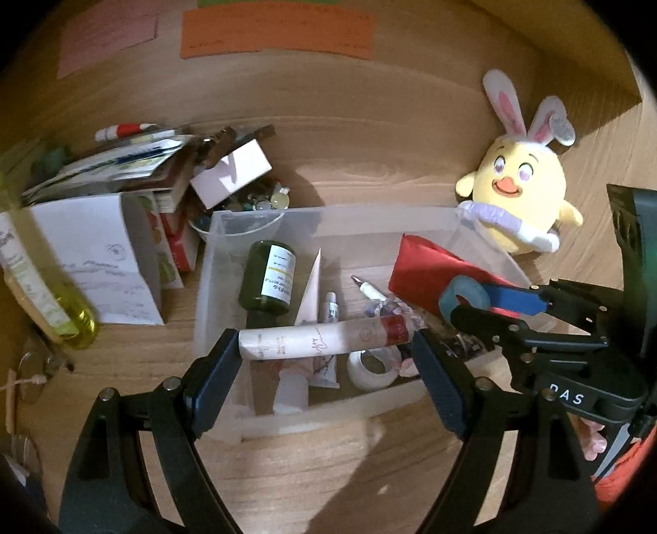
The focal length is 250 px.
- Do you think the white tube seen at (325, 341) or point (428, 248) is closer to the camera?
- The white tube seen at (325, 341) is nearer the lens.
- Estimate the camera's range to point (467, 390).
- Close to 6.6 cm.
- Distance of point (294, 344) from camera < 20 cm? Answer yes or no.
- Yes.
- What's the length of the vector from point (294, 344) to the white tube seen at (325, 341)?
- They're about 1.4 cm apart.
